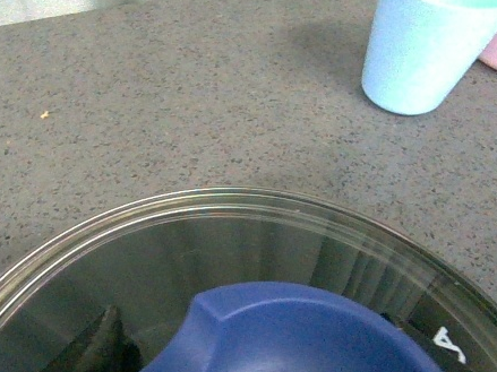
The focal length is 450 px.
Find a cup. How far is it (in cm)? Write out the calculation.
Position in the image: (421, 40)
Opposite edges: (373, 18), (487, 45)
Size in the image = sqrt((487 - 373)^2 + (45 - 18)^2) = 117 px
Actual size: about 6.6 cm
Distance = focal length * actual size / size in the image = 450 * 6.6 / 117 = 25.4 cm
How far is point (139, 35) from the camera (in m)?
0.35
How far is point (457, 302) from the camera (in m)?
0.12
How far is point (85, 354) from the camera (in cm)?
7.9
